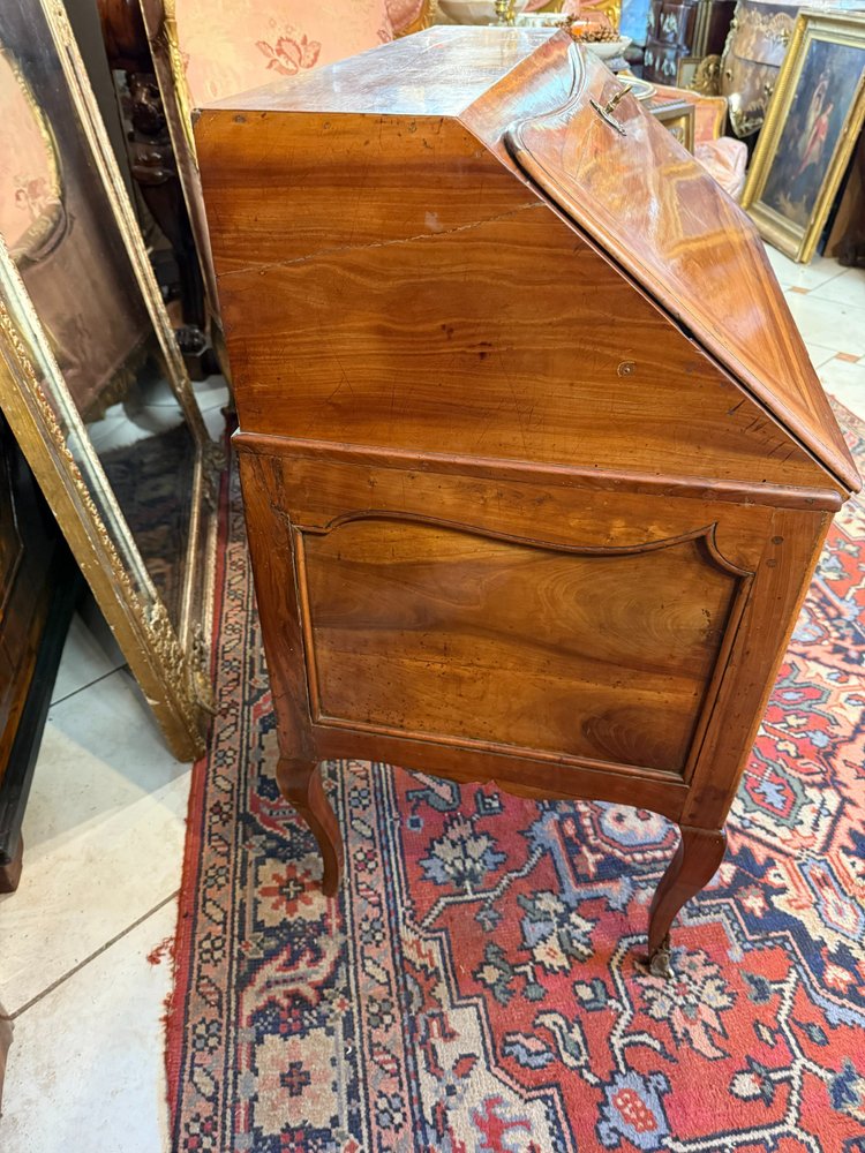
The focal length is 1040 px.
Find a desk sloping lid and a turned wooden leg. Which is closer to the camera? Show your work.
Desk sloping lid: pixel (662, 231), depth ≈ 88.7 cm
Turned wooden leg: pixel (682, 888), depth ≈ 113.8 cm
Compare the depths: 88.7 < 113.8
Answer: desk sloping lid
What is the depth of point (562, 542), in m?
0.886
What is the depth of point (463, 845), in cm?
141.0
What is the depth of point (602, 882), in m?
1.366
